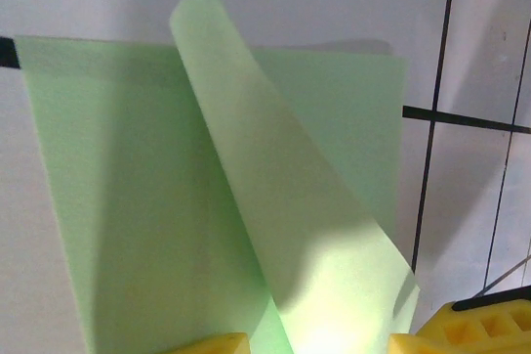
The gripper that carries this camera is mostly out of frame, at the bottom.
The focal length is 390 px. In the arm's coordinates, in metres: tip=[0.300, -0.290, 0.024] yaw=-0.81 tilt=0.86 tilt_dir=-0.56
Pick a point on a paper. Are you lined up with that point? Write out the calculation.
Paper: at (128, 170)
Where the gripper would land if lowered straight down: (287, 335)
Gap right in the image ~ -0.033 m
Gap up in the image ~ 0.047 m
Image right, in the arm's axes = (cos(yaw), sin(yaw)) = (cos(-0.81), sin(-0.81)) = (0.689, -0.724)
Image up, in the arm's axes = (-sin(yaw), cos(yaw)) = (0.724, 0.689)
Move = gap right * image right + gap up * image up = -0.033 * (0.689, -0.724) + 0.047 * (0.724, 0.689) = (0.011, 0.056) m
Target = tip + move = (0.300, -0.290) + (0.011, 0.056) = (0.311, -0.234) m
Distance to move = sqrt(0.011**2 + 0.056**2) = 0.057 m
Lined up (within 0.02 m)? 0.057 >= 0.02, so no
